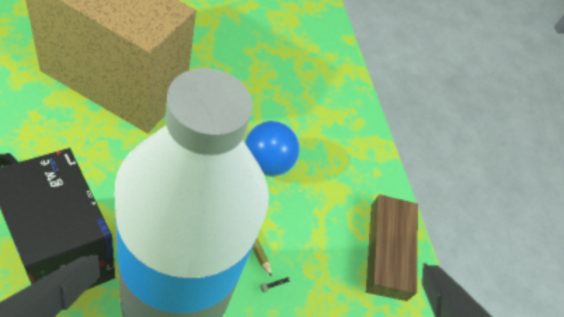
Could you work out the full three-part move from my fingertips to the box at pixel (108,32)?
Left by 4.8 inches / up by 2.8 inches / forward by 8.7 inches.

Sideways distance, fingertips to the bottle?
Left by 1.4 inches.

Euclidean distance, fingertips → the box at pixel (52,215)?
Around 7.8 inches.

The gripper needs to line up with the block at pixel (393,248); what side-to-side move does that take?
Right by 2.7 inches.

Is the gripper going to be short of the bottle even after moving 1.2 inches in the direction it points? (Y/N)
Y.

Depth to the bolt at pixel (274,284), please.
Around 15.5 inches.

